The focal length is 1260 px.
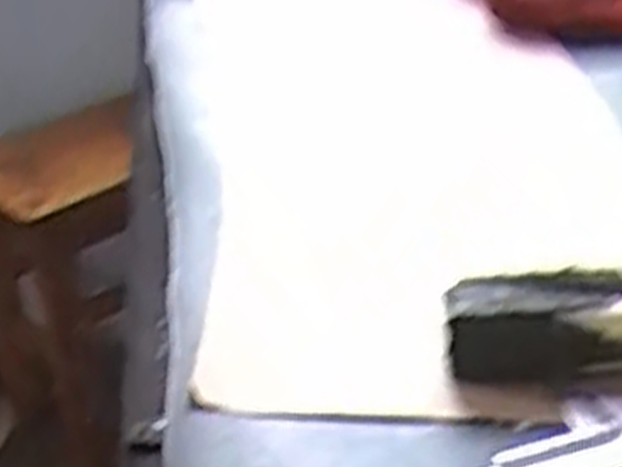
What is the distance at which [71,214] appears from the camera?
1.576m

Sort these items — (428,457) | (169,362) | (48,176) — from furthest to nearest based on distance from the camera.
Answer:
(48,176) → (169,362) → (428,457)

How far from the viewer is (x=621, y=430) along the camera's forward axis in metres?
0.546

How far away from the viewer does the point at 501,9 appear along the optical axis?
3.391ft

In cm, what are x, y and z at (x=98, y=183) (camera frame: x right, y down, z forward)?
(-27.1, -6.4, 160.0)

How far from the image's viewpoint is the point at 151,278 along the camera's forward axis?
2.341 ft

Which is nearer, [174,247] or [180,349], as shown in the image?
[180,349]

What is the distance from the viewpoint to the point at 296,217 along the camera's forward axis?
2.503ft

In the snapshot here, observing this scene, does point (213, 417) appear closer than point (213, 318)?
Yes

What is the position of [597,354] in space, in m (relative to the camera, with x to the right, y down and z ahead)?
(0.127, 0.054, 0.575)

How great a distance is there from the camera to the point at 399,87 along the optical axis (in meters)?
0.877

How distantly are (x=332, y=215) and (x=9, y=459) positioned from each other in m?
1.136

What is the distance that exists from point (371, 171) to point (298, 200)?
62 mm

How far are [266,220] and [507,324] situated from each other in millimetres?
211

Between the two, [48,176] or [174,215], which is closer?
[174,215]

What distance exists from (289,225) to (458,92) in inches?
7.52

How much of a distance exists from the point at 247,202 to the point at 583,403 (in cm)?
25.6

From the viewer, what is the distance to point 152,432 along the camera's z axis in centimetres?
55.6

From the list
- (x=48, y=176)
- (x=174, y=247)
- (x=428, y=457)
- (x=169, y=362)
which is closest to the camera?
(x=428, y=457)

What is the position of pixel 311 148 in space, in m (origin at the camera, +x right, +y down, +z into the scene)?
(0.000, -0.054, 0.802)

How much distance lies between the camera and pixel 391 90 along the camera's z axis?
873 mm

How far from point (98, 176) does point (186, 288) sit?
98.6 cm

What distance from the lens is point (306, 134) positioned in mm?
805
